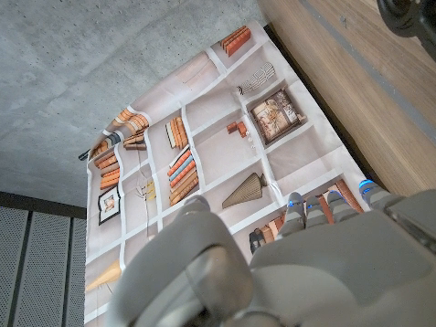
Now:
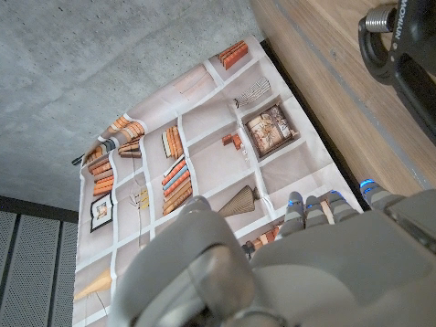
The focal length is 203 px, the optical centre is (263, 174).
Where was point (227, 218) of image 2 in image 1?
[233, 208]
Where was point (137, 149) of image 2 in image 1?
[142, 141]
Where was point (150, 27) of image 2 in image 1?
[150, 16]
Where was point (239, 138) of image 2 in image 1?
[245, 125]
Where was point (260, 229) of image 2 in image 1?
[268, 216]
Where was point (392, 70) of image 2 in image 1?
[416, 15]
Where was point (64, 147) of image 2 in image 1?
[71, 143]
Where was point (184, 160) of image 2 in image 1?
[189, 150]
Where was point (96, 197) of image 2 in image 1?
[103, 191]
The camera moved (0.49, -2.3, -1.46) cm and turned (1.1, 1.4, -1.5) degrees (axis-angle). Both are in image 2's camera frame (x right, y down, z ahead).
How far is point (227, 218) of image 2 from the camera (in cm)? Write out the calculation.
In image 1: (233, 208)
Lens distortion: small
Without the rotation = (233, 208) rotated by (-1.1, -1.4, 1.5) degrees = (227, 211)
Parallax in y = 211 − 218 = -7 px, too small to triangulate
Estimated depth ≈ 53.7 cm
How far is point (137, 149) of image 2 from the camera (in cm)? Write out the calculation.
In image 1: (142, 141)
Lens distortion: small
Without the rotation = (142, 141) rotated by (-1.1, -1.4, 1.5) degrees = (136, 141)
Parallax in y = 141 − 149 = -8 px, too small to triangulate
Estimated depth ≈ 76.0 cm
